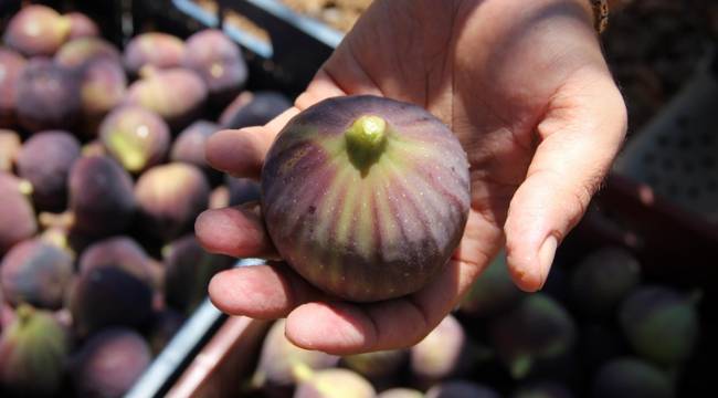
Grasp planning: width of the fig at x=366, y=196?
6.0 cm
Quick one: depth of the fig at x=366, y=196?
31.8 cm
